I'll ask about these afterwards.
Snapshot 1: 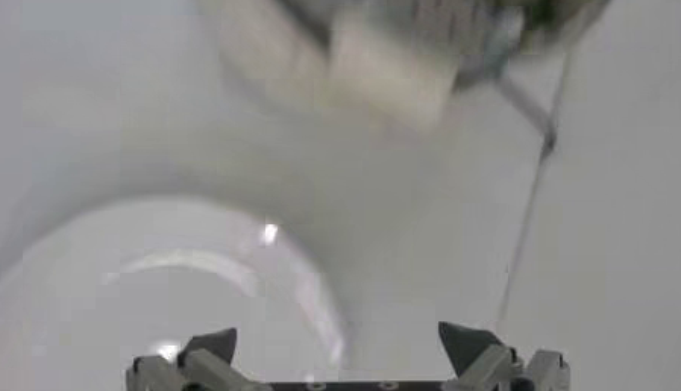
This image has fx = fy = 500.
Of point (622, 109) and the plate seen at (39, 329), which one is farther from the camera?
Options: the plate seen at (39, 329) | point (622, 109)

point (622, 109)

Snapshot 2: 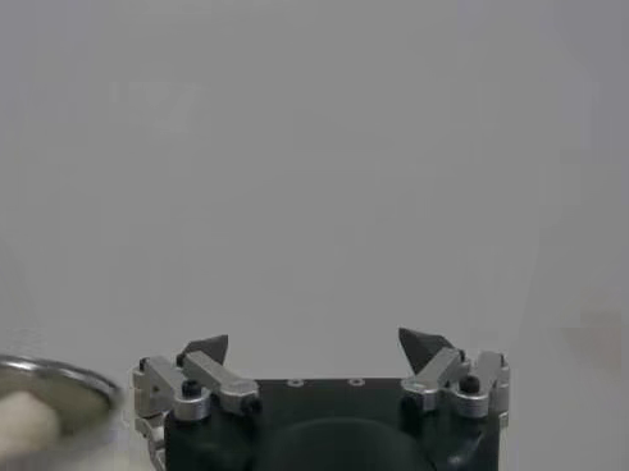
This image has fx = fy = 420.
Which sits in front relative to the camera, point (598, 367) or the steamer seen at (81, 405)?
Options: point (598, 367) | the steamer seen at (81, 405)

the steamer seen at (81, 405)

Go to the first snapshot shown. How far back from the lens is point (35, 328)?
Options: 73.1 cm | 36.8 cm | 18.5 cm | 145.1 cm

36.8 cm

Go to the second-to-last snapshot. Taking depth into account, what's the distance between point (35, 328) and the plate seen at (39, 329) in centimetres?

0.3 cm.

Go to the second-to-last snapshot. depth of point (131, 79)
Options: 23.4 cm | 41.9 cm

41.9 cm

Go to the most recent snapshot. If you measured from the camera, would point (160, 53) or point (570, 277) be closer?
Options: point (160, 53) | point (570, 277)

point (570, 277)

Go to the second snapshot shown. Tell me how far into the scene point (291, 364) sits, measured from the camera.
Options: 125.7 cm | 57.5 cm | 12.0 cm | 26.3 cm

57.5 cm

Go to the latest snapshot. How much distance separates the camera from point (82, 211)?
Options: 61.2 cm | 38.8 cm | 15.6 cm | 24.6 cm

61.2 cm

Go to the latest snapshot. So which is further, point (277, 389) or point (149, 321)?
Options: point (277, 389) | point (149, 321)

point (149, 321)

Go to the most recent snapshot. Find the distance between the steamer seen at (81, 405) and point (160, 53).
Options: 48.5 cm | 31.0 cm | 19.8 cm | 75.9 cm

48.5 cm

